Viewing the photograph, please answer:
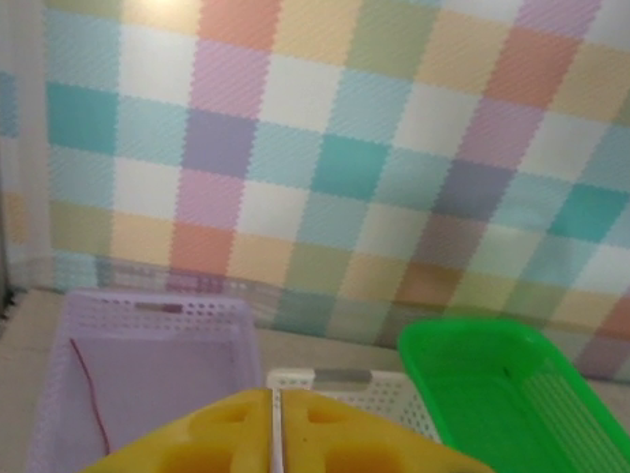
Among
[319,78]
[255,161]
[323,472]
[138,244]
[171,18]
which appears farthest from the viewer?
[138,244]

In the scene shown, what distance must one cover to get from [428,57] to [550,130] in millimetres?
193

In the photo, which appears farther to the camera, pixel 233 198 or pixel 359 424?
pixel 233 198

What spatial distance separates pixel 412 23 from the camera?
0.608 meters

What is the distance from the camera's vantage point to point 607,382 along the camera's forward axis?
3.197ft

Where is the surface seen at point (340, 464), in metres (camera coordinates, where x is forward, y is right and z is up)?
(0.073, 0.003, -0.030)

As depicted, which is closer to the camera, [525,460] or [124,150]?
[124,150]

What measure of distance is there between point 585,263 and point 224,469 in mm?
868

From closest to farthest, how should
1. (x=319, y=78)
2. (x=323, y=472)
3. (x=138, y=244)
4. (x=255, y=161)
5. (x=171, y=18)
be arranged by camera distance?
(x=323, y=472)
(x=171, y=18)
(x=319, y=78)
(x=255, y=161)
(x=138, y=244)

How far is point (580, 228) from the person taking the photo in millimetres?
794

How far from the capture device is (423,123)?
0.682 meters

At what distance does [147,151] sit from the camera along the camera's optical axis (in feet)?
2.239

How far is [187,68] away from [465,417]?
622 millimetres

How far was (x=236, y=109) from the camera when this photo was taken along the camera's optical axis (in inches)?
25.84

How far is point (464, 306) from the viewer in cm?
87.1

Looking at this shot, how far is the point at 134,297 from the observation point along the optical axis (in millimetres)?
730

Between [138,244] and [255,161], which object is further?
[138,244]

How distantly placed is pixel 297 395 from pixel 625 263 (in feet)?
2.899

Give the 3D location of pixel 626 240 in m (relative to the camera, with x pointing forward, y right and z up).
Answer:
(0.811, 0.452, -0.005)

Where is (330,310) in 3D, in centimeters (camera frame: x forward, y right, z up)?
(86.0, 2.3, -11.6)

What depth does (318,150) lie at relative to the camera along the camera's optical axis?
2.284 ft

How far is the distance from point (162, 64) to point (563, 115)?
498 millimetres

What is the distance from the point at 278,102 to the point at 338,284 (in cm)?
30.7
